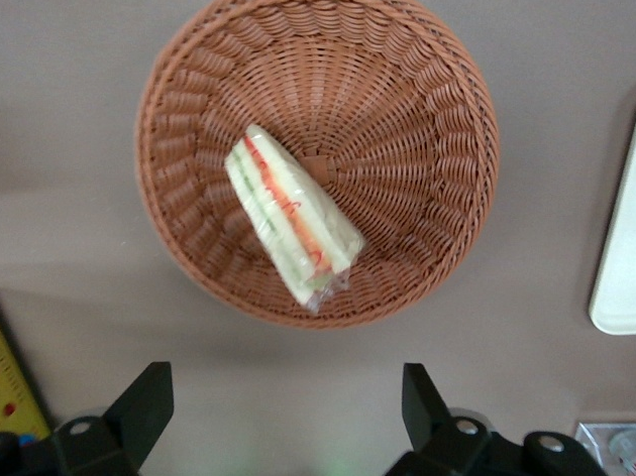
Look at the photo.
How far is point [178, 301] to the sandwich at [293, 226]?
About 22.0 cm
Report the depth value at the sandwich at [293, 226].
About 29.0 cm
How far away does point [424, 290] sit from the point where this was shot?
About 35.7 cm
